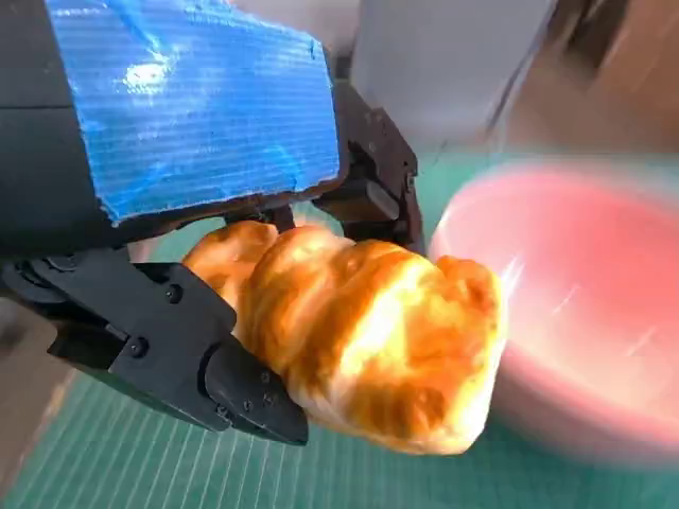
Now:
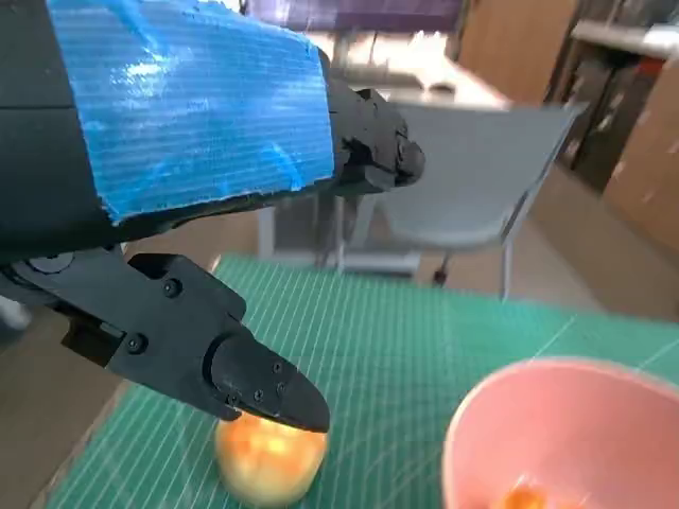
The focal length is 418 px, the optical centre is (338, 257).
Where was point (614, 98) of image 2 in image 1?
out of view
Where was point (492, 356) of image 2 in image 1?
hidden
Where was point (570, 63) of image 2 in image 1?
out of view
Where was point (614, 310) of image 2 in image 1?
hidden
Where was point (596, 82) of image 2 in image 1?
out of view
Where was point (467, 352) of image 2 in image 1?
hidden
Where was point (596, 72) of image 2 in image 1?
out of view
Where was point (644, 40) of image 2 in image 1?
out of view
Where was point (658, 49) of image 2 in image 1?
out of view
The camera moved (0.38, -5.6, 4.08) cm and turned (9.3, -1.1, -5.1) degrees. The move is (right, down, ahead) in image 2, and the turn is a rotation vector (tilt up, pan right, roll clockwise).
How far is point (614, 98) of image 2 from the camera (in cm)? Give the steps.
Same point in image 1: out of view, so can't triangulate
Depth by eye ≈ 221.3 cm
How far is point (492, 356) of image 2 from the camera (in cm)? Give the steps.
Same point in image 1: hidden, so can't triangulate
Depth by eye ≈ 40.1 cm
